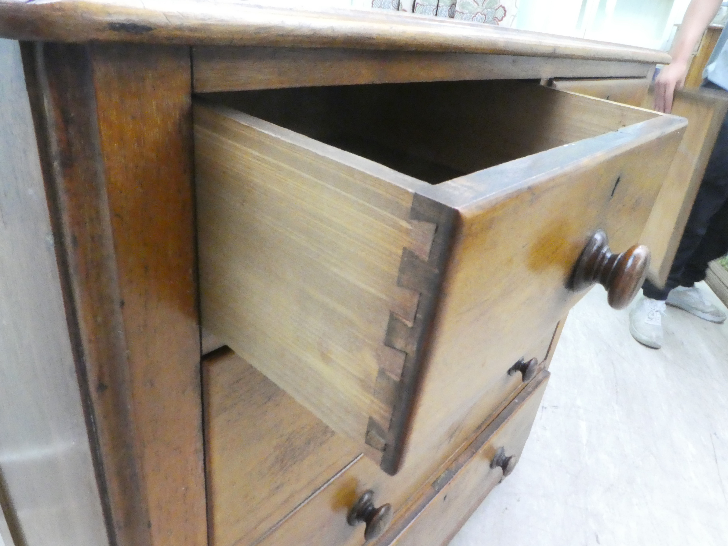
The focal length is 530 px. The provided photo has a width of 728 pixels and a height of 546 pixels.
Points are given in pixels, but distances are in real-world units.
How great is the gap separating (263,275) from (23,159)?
133 millimetres

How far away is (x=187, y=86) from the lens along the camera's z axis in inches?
10.6

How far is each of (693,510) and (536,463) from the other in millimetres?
294

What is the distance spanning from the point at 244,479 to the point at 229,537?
58 millimetres

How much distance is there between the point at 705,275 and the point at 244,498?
5.72 ft

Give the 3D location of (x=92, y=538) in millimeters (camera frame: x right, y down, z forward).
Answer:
(-211, 207, 411)

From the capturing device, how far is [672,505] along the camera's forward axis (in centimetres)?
102

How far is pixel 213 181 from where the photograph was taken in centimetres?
29

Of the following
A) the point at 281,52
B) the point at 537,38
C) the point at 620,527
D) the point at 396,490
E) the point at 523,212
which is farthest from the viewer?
the point at 620,527

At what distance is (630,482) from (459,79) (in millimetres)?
981

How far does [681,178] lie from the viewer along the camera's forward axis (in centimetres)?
116

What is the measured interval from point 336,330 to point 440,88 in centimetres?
43

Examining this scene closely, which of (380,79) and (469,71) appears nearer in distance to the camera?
(380,79)

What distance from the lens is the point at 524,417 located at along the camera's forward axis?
3.01 feet

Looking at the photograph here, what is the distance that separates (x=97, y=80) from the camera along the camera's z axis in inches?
9.3

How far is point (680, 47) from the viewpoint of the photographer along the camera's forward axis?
94cm

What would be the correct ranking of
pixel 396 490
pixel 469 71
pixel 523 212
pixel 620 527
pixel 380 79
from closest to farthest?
pixel 523 212
pixel 380 79
pixel 469 71
pixel 396 490
pixel 620 527

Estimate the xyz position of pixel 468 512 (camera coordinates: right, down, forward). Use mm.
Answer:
(180, 412, 907)

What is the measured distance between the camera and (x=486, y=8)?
4.84ft

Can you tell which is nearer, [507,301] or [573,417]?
[507,301]

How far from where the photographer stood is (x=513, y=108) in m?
0.55

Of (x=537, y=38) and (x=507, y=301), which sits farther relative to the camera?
(x=537, y=38)

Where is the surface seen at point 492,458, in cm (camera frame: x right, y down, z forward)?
(21, 30, 85)
